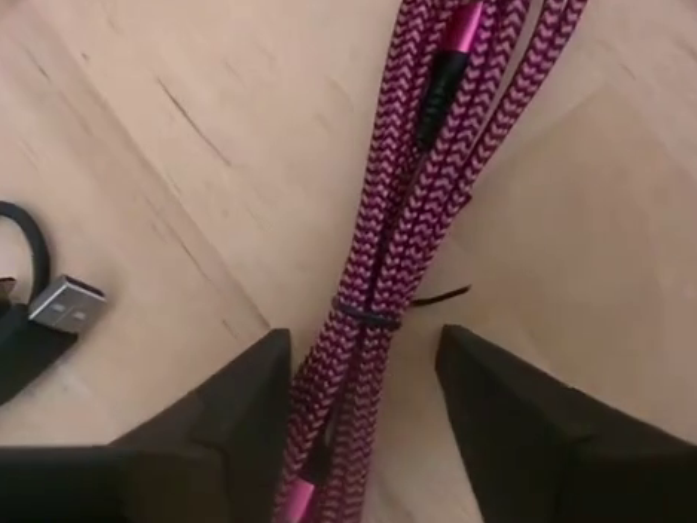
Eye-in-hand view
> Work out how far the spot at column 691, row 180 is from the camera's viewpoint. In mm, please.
100 millimeters
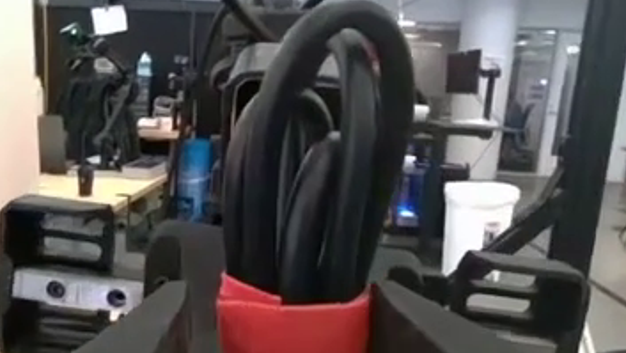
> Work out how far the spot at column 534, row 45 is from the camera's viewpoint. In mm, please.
5174 millimeters
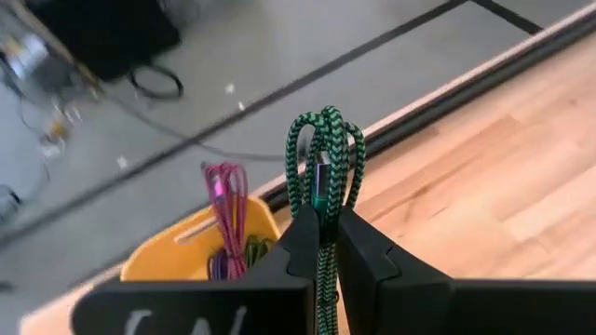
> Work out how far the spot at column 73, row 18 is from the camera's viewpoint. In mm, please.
1597 millimeters
